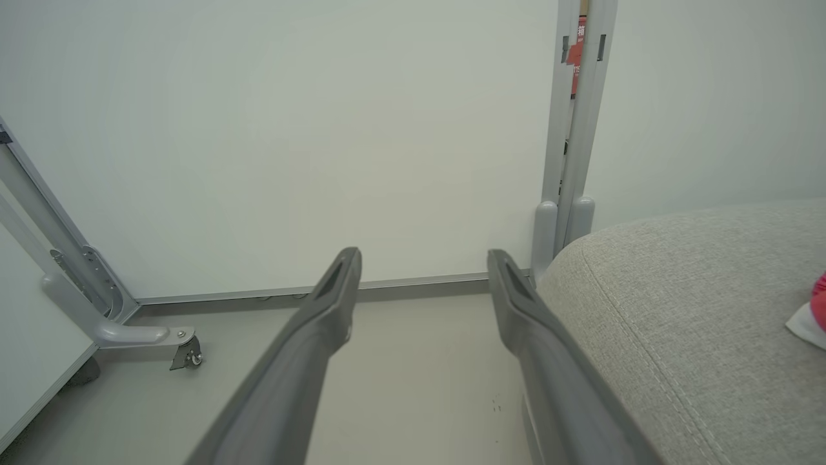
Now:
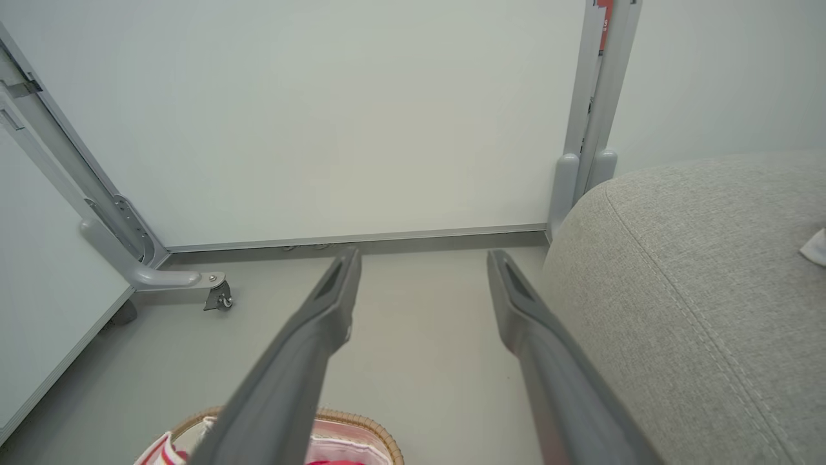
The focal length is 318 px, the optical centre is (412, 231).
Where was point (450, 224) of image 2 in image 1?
[432, 272]
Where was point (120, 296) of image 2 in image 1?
[83, 354]
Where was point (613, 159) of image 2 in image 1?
[590, 206]
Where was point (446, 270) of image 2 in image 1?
[429, 320]
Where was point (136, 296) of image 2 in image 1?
[100, 353]
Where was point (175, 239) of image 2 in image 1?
[144, 291]
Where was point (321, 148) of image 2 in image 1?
[298, 198]
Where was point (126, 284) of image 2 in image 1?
[89, 341]
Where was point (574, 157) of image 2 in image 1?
[552, 205]
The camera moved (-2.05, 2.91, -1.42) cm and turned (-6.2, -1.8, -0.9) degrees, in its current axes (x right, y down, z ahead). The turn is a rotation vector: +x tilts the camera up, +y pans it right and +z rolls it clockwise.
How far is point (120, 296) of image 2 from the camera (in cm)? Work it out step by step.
Same point in image 1: (83, 354)
Lens distortion: too large to triangulate
Depth ≈ 65.2 cm
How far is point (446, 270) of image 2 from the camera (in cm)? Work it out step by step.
Same point in image 1: (429, 320)
Lens distortion: small
With the camera's turn undone = (429, 320) rotated by (6.2, 1.8, 0.9) degrees = (437, 284)
Shift in y = 284 - 270 = 14 px
Pixels from centre = 284 - 231 = 53 px
Depth = (focal length · move down - pixels from centre · move ahead) / shift = (318 · 2.91 - 53 · (-1.42)) / 14 = (925.38 - (-75.26)) / 14 = 1000.64 / 14 = 71.5 cm
